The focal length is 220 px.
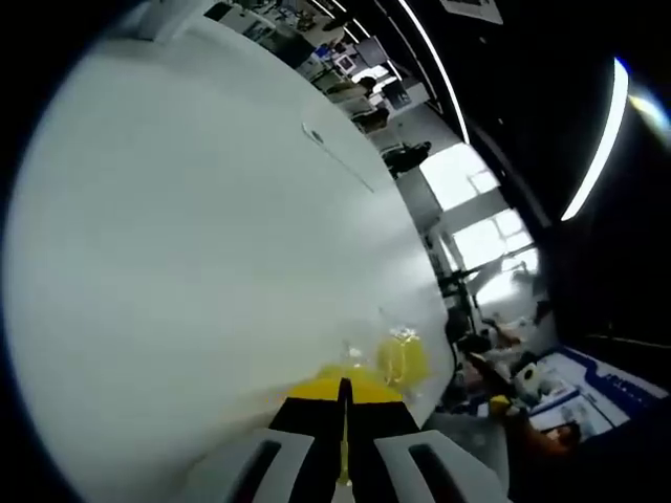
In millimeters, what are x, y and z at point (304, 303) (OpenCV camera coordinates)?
(-40, 30, 207)

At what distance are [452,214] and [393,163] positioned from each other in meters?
1.830

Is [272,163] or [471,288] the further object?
[471,288]

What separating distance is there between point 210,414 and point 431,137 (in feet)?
19.915

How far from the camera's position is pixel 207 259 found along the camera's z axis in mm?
137

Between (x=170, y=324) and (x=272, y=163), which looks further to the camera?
(x=272, y=163)

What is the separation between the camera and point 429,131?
459.3 cm

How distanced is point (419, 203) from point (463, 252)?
3211mm

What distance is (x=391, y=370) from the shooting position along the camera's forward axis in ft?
0.860

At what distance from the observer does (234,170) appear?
0.188 meters

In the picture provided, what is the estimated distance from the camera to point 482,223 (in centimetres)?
392.8

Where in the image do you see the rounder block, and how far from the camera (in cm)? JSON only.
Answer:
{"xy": [403, 358], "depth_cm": 25.8}

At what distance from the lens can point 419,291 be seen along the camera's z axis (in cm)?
57.8

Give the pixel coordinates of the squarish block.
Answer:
(356, 374)

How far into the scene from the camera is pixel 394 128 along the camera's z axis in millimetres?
5046

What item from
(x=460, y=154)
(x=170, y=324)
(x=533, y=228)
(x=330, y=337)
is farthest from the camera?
(x=460, y=154)

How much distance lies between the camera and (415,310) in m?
0.486

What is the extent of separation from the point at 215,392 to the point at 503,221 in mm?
5025

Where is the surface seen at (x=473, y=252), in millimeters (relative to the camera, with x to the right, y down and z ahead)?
(2579, -399, 3987)
